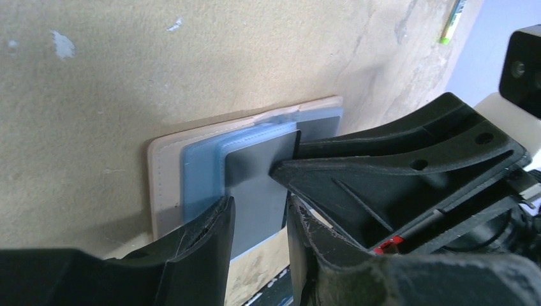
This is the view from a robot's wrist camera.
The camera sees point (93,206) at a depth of 0.107m.
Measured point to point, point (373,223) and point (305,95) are 0.094m apart.
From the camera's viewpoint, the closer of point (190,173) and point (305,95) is point (190,173).
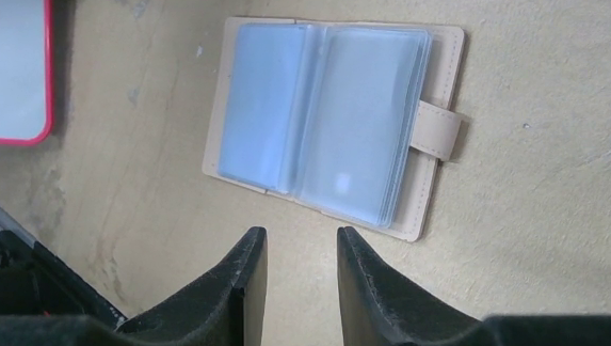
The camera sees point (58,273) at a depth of 0.447m.
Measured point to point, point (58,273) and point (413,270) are 0.370m apart.
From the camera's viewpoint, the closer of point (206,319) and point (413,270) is point (206,319).
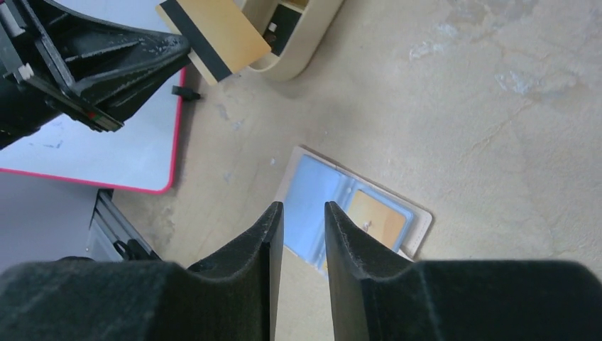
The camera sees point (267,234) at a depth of 0.100m.
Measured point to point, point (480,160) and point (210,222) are 0.337m apart.
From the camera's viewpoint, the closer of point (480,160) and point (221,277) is point (221,277).
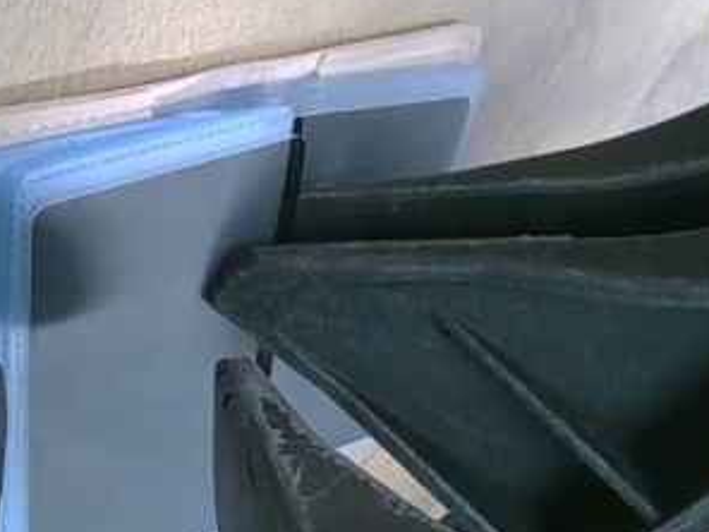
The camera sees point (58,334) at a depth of 0.157m.
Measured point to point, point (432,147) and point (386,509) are 0.150m apart.
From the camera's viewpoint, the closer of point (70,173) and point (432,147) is point (70,173).
